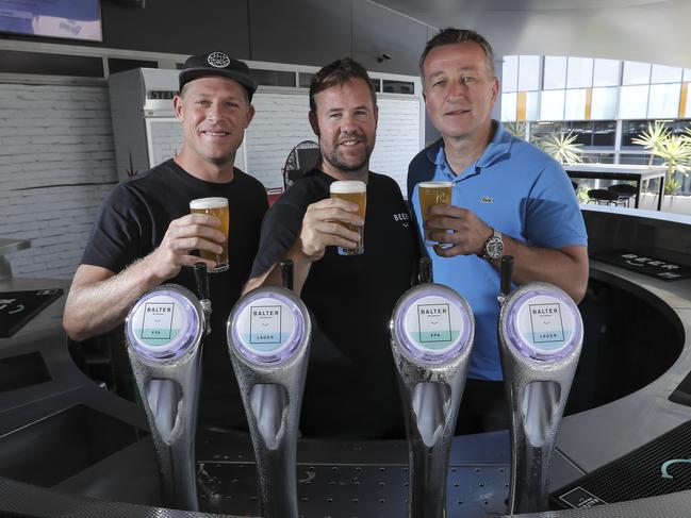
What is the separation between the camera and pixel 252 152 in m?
6.14

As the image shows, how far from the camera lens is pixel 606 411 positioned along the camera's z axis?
1104mm

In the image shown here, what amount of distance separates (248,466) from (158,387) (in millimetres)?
362

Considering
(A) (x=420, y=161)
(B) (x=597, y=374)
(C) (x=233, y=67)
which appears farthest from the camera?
(B) (x=597, y=374)

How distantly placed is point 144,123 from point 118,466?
3.99 meters

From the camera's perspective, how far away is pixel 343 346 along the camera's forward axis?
1461 mm

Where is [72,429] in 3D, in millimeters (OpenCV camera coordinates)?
(-587, 367, 1173)

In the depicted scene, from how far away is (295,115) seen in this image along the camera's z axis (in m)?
6.45

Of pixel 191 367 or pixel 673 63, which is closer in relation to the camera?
pixel 191 367

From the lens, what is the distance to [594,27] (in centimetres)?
847

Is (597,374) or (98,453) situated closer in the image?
(98,453)

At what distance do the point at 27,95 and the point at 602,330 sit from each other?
4.49m

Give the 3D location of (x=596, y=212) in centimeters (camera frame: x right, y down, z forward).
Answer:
(130, -24, 281)

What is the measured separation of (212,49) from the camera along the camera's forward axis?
18.6 ft

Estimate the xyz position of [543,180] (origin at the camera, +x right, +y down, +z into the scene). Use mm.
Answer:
(553, -220, 1521)

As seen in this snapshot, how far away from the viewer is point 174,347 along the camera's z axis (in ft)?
2.17

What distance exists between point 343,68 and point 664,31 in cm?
887

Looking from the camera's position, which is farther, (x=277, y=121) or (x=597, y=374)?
(x=277, y=121)

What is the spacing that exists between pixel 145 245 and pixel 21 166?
3.78 meters

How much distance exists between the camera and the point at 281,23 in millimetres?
6418

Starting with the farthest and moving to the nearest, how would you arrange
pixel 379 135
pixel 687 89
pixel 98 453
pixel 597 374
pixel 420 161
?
pixel 687 89, pixel 379 135, pixel 597 374, pixel 420 161, pixel 98 453

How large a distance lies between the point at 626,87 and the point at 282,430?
13700 mm

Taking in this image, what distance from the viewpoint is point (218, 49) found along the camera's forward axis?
18.8 ft
